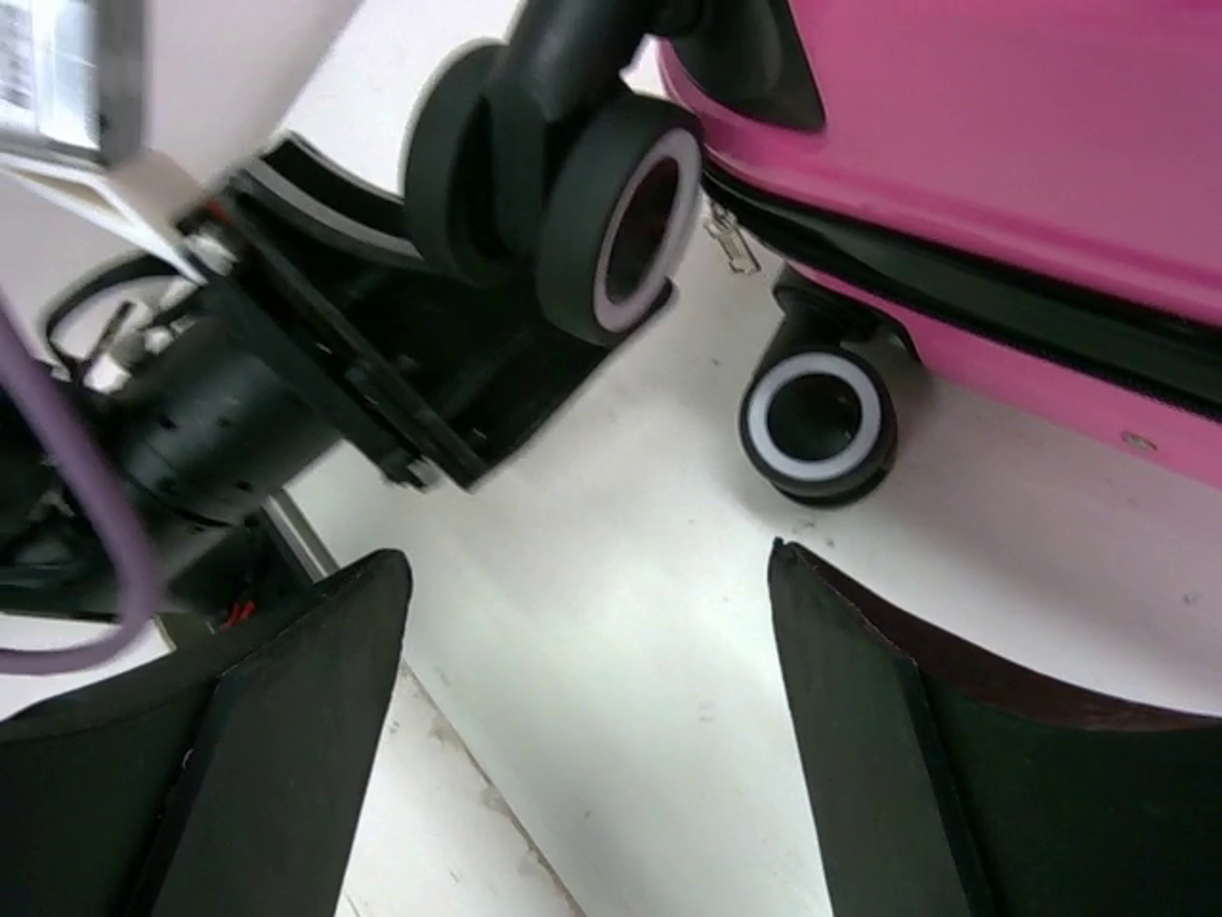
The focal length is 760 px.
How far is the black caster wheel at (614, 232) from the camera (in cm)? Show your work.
True size ≈ 5.7 cm
Edges: (577, 337), (662, 102)
Apparent size = √((662 − 577)² + (337 − 102)²) = 250 px
Distance from the camera = focal length × true size ÷ apparent size = 760 × 5.7 ÷ 250 = 17.3 cm
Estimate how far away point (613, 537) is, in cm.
34.7
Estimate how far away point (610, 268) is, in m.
0.177
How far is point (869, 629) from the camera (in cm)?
9.7
